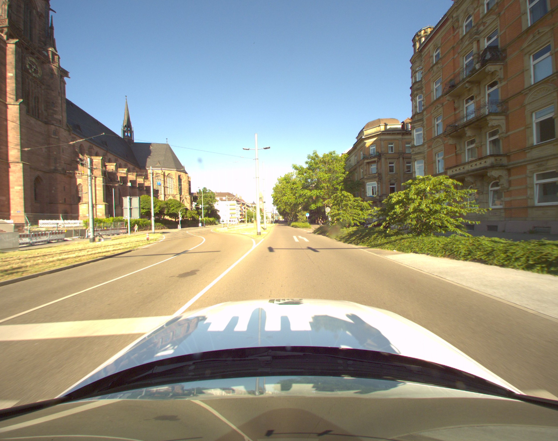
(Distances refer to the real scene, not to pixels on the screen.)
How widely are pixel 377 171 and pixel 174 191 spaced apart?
6853 centimetres

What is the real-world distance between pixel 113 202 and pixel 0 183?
17973 mm

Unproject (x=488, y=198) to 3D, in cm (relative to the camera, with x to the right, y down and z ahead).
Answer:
(1572, -155, 1594)

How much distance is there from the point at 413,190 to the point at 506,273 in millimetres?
4107

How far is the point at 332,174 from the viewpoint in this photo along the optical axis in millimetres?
37192

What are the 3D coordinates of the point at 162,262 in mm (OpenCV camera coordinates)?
(-5017, 1787, 8724)

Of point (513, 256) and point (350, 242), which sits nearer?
point (513, 256)

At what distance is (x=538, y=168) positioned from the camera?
12655mm

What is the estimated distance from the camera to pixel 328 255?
9.07m

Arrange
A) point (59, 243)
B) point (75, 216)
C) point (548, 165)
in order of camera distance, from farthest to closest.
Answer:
point (75, 216) > point (59, 243) > point (548, 165)

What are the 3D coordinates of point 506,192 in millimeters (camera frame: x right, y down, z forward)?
(15644, -1842, 14643)

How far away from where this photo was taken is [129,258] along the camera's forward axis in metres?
10.5

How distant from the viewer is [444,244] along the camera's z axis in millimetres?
7971

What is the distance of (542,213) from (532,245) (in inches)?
441

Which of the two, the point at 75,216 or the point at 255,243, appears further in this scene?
the point at 75,216

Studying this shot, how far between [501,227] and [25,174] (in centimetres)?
5944

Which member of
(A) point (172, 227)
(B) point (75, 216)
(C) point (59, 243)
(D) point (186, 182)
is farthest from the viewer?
(D) point (186, 182)

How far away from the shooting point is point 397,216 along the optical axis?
34.6 ft

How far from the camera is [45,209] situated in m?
38.2

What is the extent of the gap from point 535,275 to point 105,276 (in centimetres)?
1195

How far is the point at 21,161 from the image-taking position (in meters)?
32.7

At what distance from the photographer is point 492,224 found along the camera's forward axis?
15.4 metres

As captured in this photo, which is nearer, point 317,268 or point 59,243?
point 317,268
